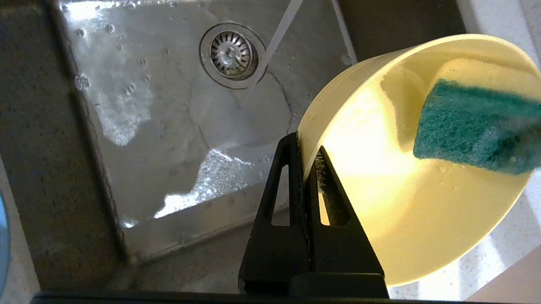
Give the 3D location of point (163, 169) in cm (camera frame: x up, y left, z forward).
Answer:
(-2.1, 15.9, 40.1)

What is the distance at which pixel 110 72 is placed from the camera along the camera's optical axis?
39.1 cm

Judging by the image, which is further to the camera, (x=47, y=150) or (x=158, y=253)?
(x=158, y=253)

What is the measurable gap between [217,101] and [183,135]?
3.05 inches

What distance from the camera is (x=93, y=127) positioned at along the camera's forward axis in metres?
0.376

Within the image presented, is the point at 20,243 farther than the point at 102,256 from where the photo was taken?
No

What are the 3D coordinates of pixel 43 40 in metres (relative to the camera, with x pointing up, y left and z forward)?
(0.139, 0.278, 0.329)

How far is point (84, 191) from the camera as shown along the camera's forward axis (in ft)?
1.024

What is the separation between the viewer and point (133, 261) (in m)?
0.367

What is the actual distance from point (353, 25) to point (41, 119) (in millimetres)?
502

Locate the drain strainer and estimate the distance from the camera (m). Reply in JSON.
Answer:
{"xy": [230, 52], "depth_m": 0.458}

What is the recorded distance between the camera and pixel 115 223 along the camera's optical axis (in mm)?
370

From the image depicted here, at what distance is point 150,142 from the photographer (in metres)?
0.399

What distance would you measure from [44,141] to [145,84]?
18.2 centimetres

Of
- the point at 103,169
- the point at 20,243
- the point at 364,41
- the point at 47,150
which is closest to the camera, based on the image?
the point at 20,243

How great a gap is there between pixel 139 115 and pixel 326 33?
0.366 metres

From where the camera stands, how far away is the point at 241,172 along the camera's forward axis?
1.443 ft

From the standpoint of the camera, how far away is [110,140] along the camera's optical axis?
38.2 centimetres
